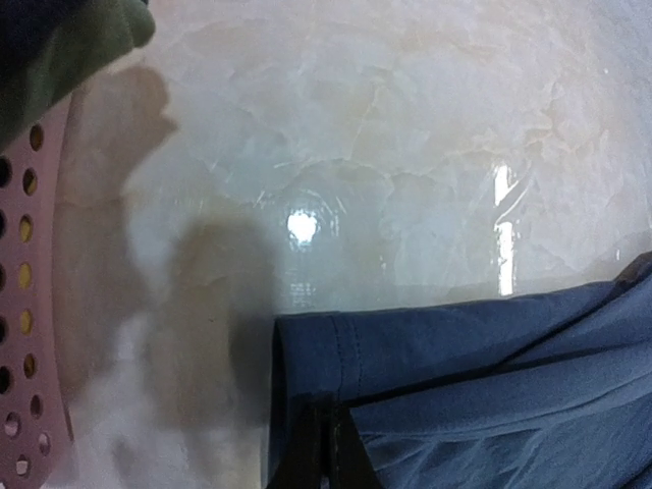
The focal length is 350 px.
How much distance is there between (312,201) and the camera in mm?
121

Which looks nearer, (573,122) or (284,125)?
(284,125)

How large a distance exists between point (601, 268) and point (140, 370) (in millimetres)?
221

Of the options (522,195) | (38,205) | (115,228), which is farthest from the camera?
(522,195)

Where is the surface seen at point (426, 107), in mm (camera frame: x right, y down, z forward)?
(42, -54, 130)

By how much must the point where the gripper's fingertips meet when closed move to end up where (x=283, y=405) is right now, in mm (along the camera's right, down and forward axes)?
(-14, 3, 13)

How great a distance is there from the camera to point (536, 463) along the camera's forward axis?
0.426ft

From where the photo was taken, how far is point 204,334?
11.3 cm

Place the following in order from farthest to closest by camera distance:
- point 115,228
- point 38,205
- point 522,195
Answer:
point 522,195
point 115,228
point 38,205

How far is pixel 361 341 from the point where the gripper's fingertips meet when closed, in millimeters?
29

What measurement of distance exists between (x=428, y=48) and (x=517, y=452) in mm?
190

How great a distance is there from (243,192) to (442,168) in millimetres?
77

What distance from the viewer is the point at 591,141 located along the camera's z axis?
0.484ft

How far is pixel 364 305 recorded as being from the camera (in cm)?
12.2

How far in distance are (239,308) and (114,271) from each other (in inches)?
1.89

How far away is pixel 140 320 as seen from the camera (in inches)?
4.30

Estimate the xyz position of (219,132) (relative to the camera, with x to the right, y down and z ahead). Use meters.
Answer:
(-0.037, -0.038, 0.117)

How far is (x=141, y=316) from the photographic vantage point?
0.109 metres

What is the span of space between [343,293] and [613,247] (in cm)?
15.8

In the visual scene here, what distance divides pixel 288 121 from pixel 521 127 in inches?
4.20

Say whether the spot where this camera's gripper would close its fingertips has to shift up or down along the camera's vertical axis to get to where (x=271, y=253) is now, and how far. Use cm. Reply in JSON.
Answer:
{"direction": "up", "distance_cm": 4.8}

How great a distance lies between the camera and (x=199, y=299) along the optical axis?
113 millimetres

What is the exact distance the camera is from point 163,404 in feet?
0.357

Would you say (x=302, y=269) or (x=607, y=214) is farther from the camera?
(x=607, y=214)

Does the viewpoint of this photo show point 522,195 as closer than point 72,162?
No

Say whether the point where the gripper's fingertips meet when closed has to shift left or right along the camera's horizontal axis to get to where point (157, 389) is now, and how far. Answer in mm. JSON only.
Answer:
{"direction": "left", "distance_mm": 61}

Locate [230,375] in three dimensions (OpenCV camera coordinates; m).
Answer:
(-0.033, 0.048, 0.114)
